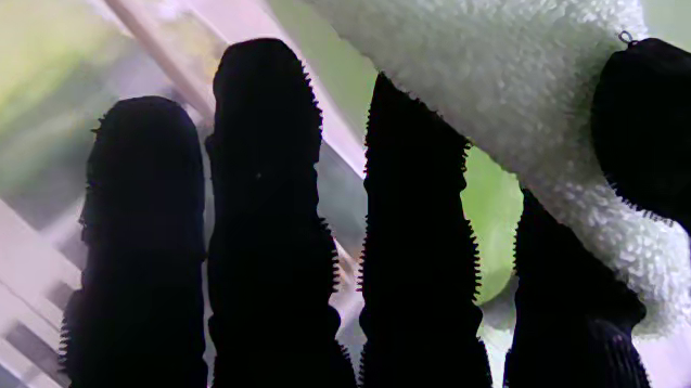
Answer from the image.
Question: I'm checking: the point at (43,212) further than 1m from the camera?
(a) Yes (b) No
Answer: b

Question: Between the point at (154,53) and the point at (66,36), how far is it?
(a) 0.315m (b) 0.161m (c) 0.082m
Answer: b

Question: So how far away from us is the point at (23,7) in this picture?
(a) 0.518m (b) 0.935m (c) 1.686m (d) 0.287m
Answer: a

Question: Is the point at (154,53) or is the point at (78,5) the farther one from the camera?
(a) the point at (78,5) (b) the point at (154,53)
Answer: a

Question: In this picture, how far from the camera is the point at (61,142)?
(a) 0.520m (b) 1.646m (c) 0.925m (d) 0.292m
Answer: a

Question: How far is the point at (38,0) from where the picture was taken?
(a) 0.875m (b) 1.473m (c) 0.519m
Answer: c

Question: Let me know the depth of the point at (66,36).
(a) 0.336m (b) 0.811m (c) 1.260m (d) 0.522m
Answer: d

